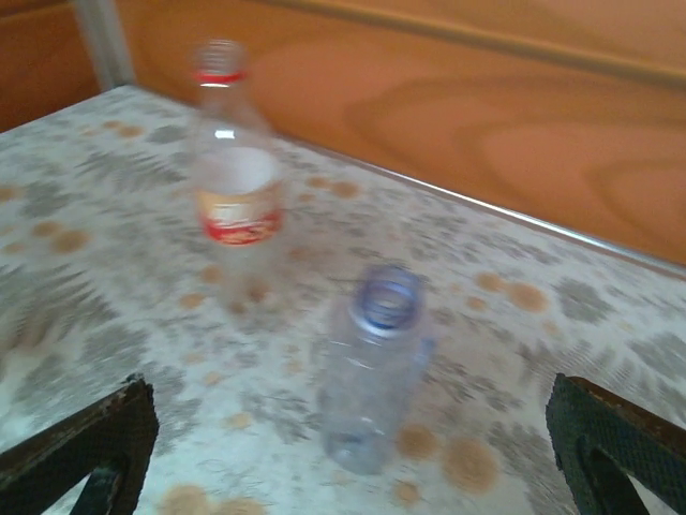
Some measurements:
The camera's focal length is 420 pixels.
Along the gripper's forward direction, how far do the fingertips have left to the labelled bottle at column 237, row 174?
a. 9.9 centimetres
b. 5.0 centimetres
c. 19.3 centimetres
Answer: c.
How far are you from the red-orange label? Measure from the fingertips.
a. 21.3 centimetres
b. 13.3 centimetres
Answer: a.
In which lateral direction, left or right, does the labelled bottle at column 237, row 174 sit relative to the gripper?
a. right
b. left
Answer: b.
